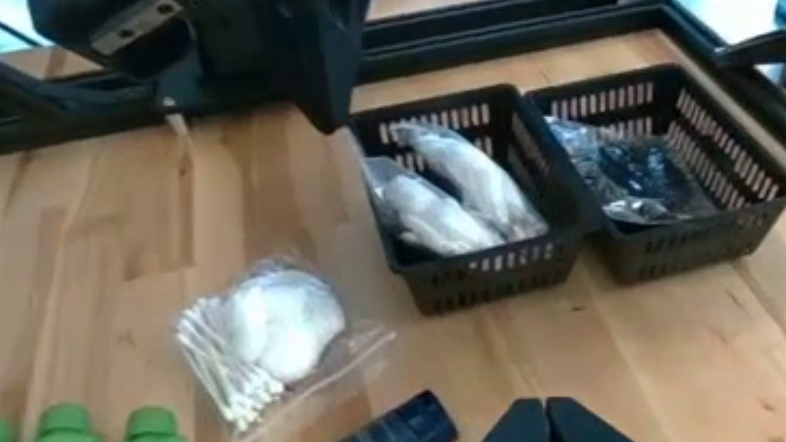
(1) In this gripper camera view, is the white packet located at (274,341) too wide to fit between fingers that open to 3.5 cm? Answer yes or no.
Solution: yes
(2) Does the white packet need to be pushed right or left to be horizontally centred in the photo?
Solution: right
